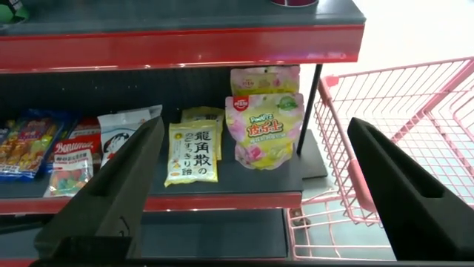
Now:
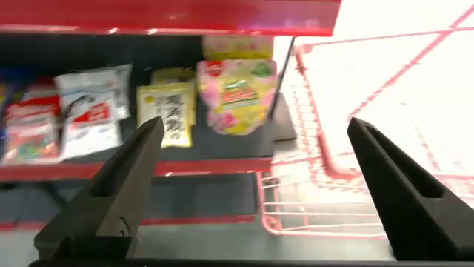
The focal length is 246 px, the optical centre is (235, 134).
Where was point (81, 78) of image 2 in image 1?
[119, 117]
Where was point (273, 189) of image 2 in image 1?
[305, 230]
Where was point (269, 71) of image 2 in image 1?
[295, 104]
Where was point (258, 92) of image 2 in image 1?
[284, 125]
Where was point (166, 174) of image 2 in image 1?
[191, 210]
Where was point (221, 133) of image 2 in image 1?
[247, 167]
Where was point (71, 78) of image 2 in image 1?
[110, 117]
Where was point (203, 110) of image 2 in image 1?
[229, 145]
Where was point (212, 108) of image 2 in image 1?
[238, 142]
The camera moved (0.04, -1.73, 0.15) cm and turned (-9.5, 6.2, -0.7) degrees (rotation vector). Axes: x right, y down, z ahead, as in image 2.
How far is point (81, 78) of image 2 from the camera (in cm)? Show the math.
Same point in image 1: (119, 117)
Lens distortion: small
Corrected for the turn = (119, 117) rotated by (9.5, -6.2, 0.7) degrees = (81, 71)
Parallax in y = 71 − 78 = -7 px, too small to triangulate
Estimated depth ≈ 62.1 cm
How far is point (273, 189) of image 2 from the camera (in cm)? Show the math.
Same point in image 1: (305, 230)
Lens distortion: small
Corrected for the turn = (305, 230) rotated by (9.5, -6.2, 0.7) degrees = (273, 184)
Parallax in y = 184 − 189 = -5 px, too small to triangulate
Estimated depth ≈ 100.8 cm
